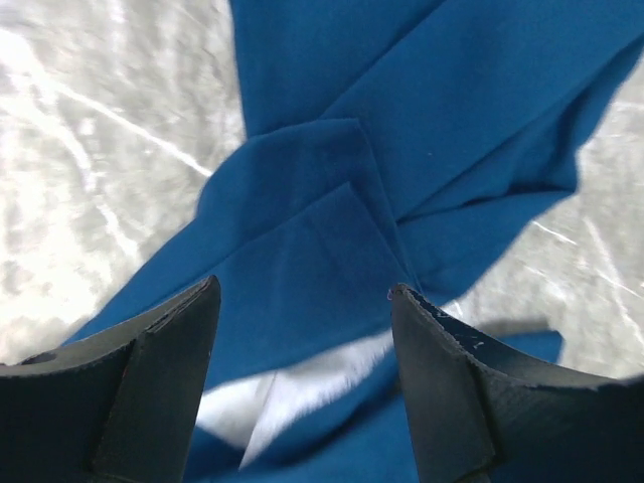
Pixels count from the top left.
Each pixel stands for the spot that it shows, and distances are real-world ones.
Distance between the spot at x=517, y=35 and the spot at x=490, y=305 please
The real-world distance between the spot at x=517, y=35 and the spot at x=490, y=305 is approximately 0.134 meters.
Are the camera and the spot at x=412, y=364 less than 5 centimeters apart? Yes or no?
No
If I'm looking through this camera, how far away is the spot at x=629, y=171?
The spot at x=629, y=171 sits 0.203 meters from the camera.
